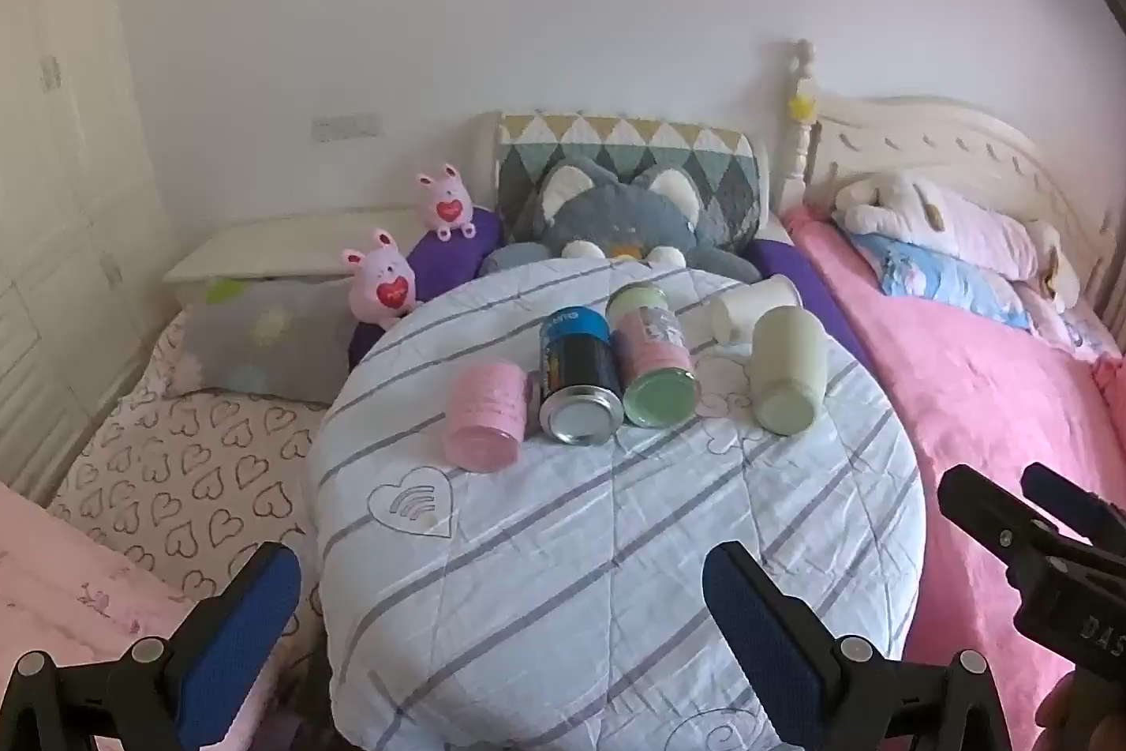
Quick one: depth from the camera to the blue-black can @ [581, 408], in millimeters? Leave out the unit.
354
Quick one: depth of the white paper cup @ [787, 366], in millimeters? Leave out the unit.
354
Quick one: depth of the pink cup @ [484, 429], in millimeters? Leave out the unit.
340
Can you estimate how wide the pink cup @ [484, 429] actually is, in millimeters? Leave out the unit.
58
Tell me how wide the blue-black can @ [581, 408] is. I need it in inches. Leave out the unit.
2.3
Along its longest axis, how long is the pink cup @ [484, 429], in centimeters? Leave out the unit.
8.4
